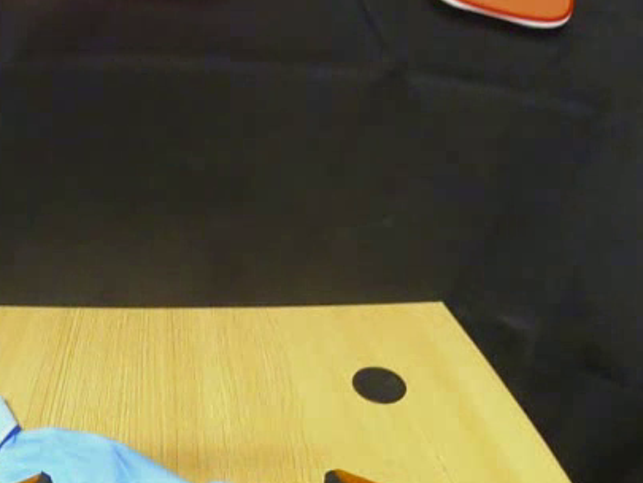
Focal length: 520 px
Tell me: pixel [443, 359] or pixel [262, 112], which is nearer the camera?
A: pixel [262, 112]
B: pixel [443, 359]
A
